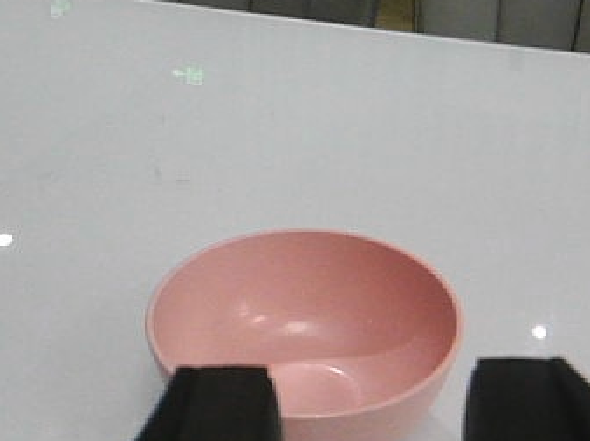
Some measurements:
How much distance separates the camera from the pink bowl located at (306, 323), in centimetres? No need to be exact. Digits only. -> 43
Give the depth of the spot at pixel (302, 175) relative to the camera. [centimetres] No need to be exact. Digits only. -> 61
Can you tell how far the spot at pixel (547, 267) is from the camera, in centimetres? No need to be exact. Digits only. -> 51
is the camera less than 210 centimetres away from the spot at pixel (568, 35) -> yes
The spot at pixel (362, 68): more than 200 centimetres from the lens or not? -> no
